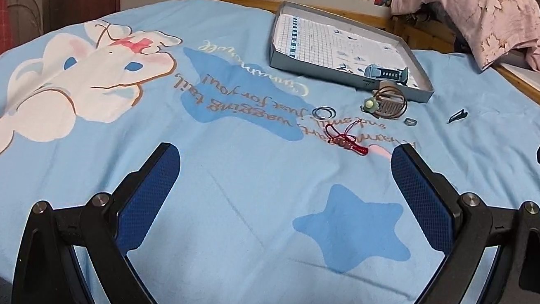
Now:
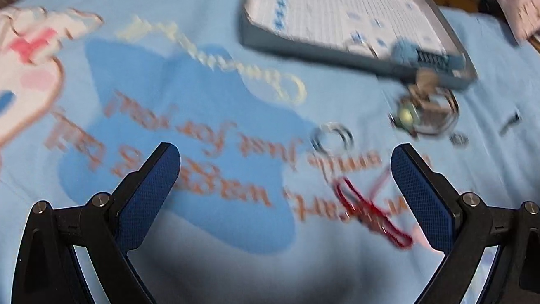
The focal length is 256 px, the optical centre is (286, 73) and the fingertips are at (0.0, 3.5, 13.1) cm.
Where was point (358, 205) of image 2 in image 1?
[337, 137]
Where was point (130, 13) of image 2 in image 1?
[201, 39]
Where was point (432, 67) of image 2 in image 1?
[392, 80]
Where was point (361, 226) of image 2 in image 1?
[339, 146]
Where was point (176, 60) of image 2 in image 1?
[236, 66]
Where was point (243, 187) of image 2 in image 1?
[278, 117]
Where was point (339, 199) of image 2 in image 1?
[326, 135]
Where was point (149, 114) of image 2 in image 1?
[223, 88]
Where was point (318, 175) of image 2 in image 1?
[315, 124]
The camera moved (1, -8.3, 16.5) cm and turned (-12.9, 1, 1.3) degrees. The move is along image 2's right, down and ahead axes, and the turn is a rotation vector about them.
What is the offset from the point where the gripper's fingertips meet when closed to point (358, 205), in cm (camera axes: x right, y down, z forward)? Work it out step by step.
In image 1: (337, 137)
Lens distortion: too large to triangulate
Depth by eye ≈ 15.3 cm
Right of the camera ≈ 4.9 cm
Down from the camera ≈ 9.0 cm
From the fingertips = (right, down, depth) - fingertips = (4.9, 9.0, 15.3) - (0.0, 3.5, 13.1) = (4.9, 5.5, 2.2) cm
Would the fingertips close on that exact spot? no
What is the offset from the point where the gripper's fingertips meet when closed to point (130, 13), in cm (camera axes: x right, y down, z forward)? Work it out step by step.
In image 1: (201, 39)
Lens distortion: too large to triangulate
Depth by eye ≈ 22.7 cm
Right of the camera ≈ -16.4 cm
Down from the camera ≈ -6.4 cm
From the fingertips = (right, down, depth) - fingertips = (-16.4, -6.4, 22.7) - (0.0, 3.5, 13.1) = (-16.4, -9.9, 9.6) cm
Would the fingertips close on that exact spot? no
